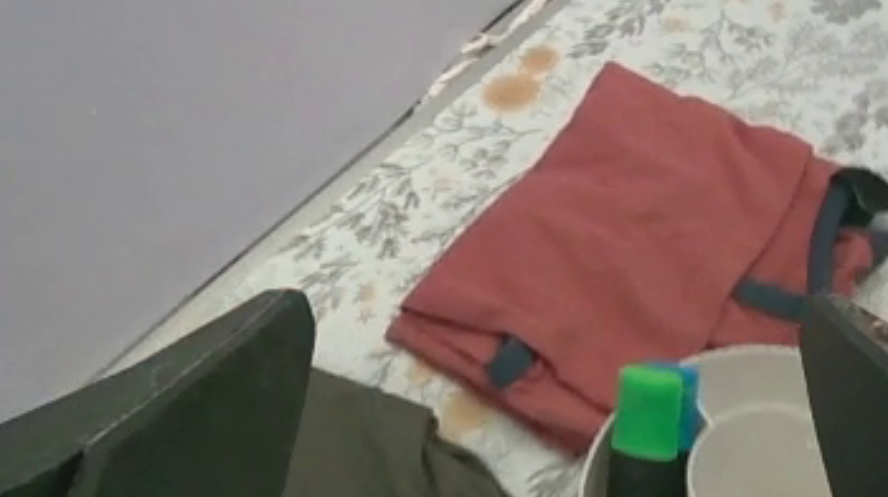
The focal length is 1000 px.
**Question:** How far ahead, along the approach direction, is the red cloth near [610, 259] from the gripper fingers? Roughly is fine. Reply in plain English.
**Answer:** About 25 cm along the axis.

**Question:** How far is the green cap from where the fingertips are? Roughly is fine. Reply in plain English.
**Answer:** Roughly 25 cm.

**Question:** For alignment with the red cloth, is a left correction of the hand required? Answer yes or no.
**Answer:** No.

